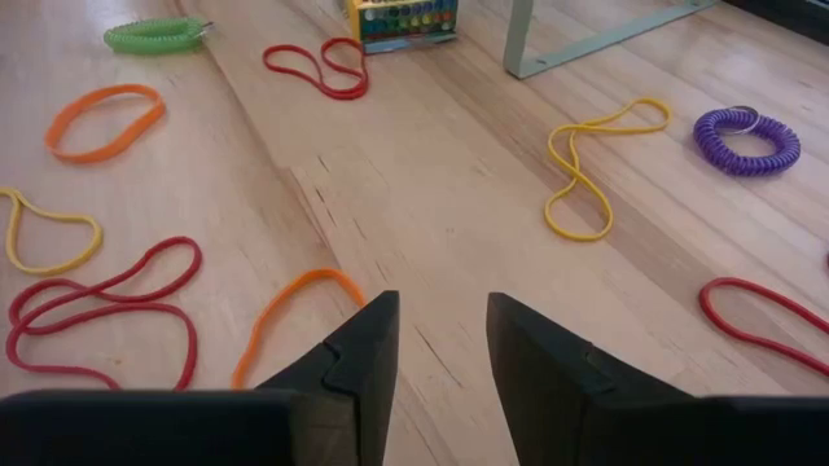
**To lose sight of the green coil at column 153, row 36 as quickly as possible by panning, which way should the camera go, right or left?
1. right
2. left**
1. right

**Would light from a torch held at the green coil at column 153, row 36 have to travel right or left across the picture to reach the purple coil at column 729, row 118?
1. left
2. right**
2. right

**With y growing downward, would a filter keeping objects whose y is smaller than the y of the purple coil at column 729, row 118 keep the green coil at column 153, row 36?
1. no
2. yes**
2. yes

